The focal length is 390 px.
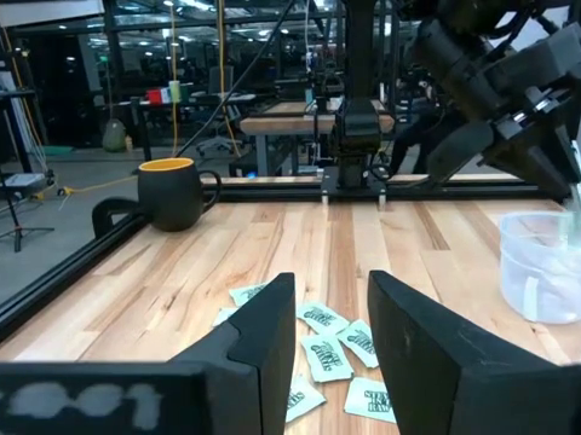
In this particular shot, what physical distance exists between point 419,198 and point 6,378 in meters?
0.76

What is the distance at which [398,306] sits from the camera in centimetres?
8.2

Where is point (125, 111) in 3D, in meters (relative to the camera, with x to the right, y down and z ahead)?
(-1.852, -1.188, 4.433)

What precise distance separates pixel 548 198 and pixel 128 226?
2.441ft

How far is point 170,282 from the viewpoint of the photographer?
1.613 ft

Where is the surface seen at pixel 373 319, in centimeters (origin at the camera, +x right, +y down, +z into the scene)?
(2.1, 2.6, 9.9)

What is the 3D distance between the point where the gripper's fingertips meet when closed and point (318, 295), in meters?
0.34

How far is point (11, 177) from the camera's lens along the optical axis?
3.49 meters

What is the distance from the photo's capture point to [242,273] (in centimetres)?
50.3

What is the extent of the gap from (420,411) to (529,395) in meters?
0.03

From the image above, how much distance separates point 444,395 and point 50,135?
17.773ft

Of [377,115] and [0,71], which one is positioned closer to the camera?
[377,115]

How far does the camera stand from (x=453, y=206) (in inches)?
27.63

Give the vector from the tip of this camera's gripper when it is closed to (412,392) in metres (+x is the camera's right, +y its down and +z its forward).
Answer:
(0.011, 0.014, -0.034)

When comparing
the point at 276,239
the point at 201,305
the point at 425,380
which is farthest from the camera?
the point at 276,239

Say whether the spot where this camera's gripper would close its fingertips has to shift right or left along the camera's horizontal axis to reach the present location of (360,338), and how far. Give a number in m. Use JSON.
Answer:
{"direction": "right", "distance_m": 0.053}

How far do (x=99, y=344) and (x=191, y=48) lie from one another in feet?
13.82

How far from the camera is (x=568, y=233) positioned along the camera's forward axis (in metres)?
0.40

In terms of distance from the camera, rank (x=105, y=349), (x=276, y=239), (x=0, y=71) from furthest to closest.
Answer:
(x=0, y=71)
(x=276, y=239)
(x=105, y=349)

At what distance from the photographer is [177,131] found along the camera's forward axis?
3.58 m

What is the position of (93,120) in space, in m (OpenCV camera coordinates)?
(-2.226, -1.103, 4.476)

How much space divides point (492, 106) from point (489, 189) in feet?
1.43

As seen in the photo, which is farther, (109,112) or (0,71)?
(109,112)

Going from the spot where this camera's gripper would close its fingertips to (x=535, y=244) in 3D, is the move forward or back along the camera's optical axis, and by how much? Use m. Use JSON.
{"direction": "forward", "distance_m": 0.234}

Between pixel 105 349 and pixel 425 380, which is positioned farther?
pixel 105 349

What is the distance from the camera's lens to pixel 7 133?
140.80 inches

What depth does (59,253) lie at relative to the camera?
2.57 metres
